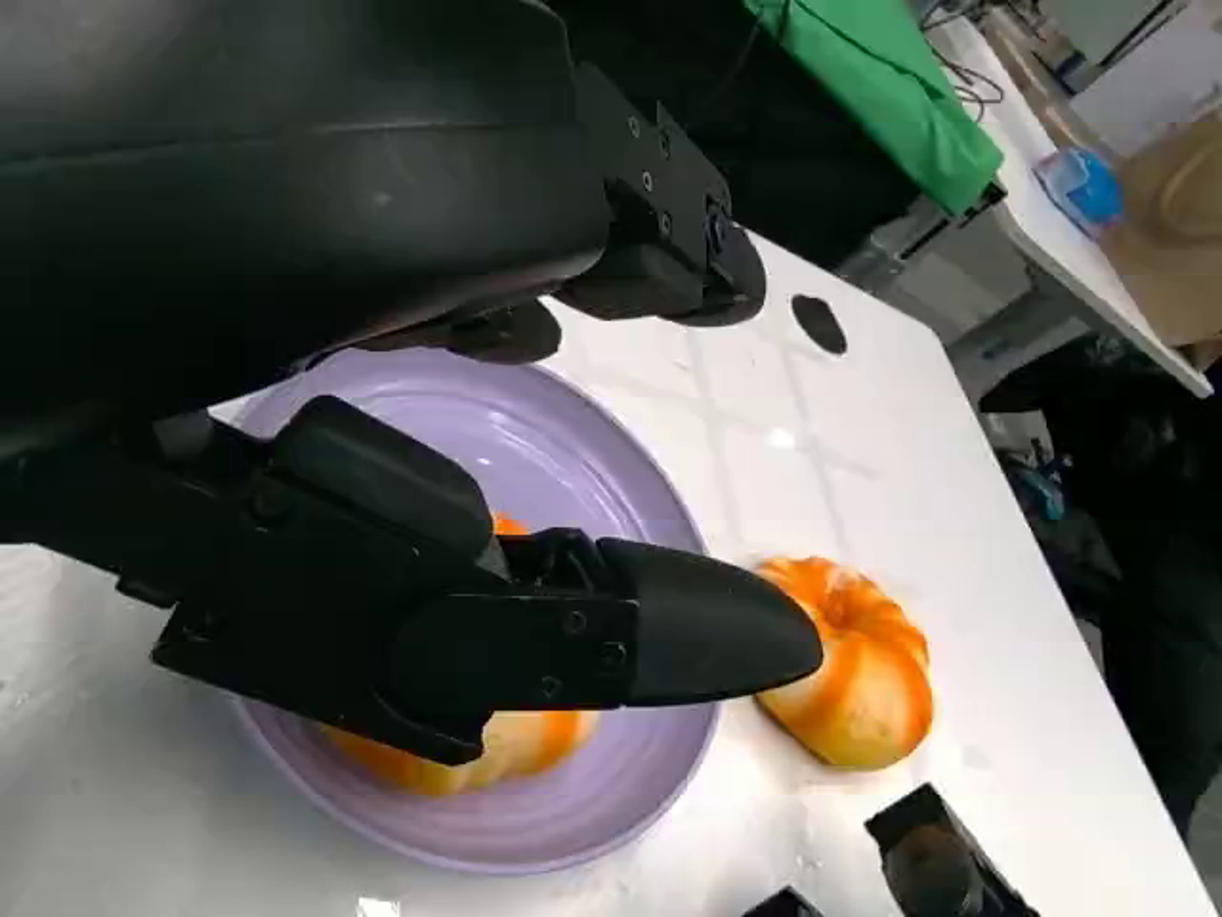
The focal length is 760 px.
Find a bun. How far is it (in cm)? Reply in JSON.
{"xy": [850, 652], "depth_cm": 32.2}
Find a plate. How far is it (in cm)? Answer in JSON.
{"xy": [575, 469], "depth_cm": 32.6}
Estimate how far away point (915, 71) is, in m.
0.764
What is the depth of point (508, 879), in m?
0.235
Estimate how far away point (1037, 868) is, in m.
0.387
